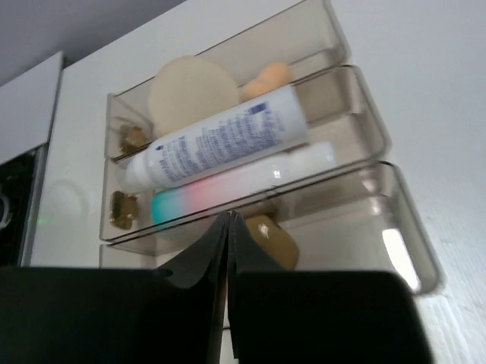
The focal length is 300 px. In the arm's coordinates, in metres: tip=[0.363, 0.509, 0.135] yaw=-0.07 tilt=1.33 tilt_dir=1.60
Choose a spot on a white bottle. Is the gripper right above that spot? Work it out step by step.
White bottle: pixel (266, 125)
Spot straight below the gripper: (278, 252)
Error right in the picture ≈ 0.011 m (measured in the arm's xy plane; from this camera angle, the point appears left of the landing spot)
Error up in the picture ≈ 0.075 m
Picture right, in the arm's axes = (cos(yaw), sin(yaw)) = (cos(-0.07), sin(-0.07)) = (0.998, -0.070)
Picture up, in the arm's axes = (-sin(yaw), cos(yaw)) = (0.070, 0.998)
Move = error right × picture right + error up × picture up = 0.011 × (0.998, -0.070) + 0.075 × (0.070, 0.998) = (0.016, 0.074) m
New position = tip + move = (0.363, 0.509) + (0.016, 0.074) = (0.379, 0.583) m
Length of the move = √(0.016² + 0.074²) = 0.076 m
Lined up (within 0.02 m)? 0.076 ≥ 0.02, so no
